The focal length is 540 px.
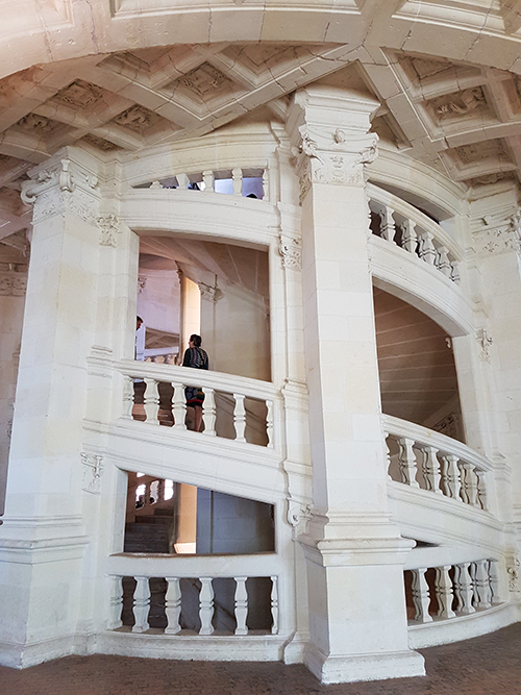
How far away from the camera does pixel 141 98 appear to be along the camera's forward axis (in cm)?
464

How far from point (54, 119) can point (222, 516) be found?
5.00 m

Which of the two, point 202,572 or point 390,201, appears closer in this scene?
point 202,572

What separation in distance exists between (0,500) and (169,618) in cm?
473

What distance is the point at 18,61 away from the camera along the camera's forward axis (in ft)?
10.2

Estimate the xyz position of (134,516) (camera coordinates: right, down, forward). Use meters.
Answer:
(-2.19, 2.94, 9.33)

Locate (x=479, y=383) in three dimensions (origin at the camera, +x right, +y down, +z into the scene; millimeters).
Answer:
(2522, 419, 6160)

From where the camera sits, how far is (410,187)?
600cm

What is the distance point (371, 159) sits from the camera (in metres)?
4.93

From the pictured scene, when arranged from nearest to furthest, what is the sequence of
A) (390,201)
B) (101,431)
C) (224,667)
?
(224,667)
(101,431)
(390,201)

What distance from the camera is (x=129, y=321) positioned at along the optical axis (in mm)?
5270

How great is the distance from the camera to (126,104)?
4.79 meters

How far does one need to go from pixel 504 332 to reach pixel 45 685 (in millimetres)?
5673

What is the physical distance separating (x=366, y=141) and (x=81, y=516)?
4.19 meters

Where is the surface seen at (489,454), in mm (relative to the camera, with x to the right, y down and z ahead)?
(2535, 1189, 5938)

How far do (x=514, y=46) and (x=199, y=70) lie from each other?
2511 mm

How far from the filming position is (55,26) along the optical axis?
10.4ft

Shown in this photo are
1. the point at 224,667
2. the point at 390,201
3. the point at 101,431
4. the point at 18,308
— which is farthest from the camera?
the point at 18,308

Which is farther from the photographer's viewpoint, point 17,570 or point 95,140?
point 95,140

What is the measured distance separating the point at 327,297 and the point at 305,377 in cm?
74

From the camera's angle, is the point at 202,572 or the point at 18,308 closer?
the point at 202,572

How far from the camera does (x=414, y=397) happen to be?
27.0 ft

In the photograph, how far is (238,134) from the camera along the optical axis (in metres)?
5.37
